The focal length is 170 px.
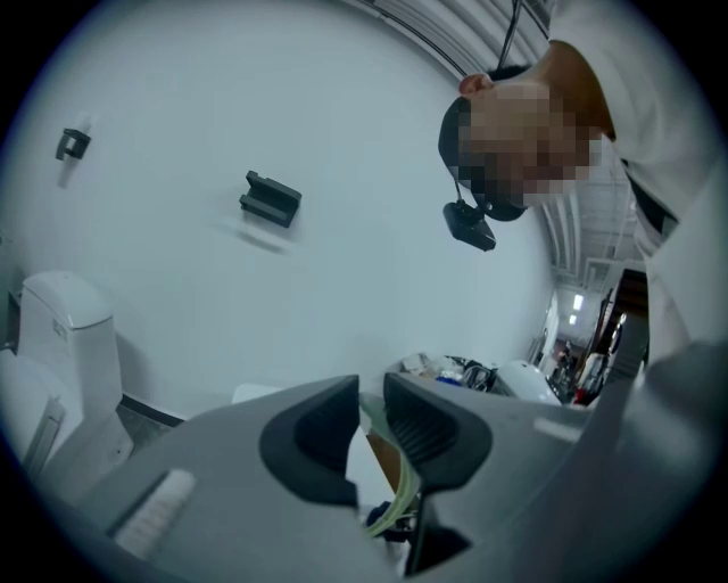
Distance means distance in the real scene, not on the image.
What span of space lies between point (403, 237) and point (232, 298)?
695mm

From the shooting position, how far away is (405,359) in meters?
0.85

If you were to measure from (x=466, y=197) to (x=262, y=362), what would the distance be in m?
1.30

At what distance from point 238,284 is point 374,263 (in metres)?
0.50

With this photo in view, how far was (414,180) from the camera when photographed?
679 millimetres

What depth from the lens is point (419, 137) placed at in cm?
64.6

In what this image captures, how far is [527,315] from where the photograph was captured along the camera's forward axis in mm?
1644

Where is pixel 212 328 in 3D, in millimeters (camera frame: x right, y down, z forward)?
(-540, 127, 471)

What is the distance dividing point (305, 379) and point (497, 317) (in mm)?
1475

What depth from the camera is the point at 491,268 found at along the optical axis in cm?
105.1

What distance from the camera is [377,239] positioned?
0.66 m

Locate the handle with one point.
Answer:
[393, 507]

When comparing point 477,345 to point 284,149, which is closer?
point 284,149

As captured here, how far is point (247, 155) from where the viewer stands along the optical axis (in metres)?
0.41

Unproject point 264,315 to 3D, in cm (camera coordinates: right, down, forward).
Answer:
(-36.0, 8.4, 54.6)

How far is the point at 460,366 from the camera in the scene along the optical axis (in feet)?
2.83

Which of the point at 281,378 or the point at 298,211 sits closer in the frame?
the point at 298,211

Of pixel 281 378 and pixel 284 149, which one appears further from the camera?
pixel 281 378
